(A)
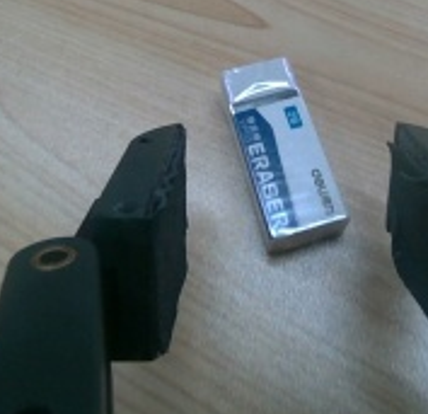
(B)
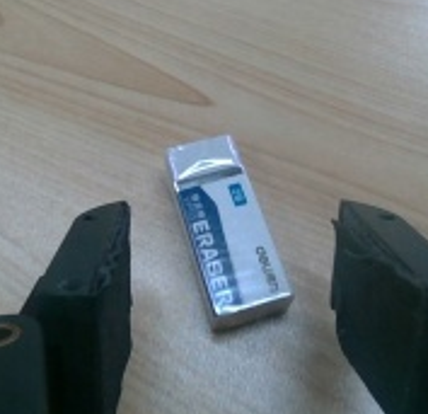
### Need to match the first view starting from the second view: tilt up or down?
down

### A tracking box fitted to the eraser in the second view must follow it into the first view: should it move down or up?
up

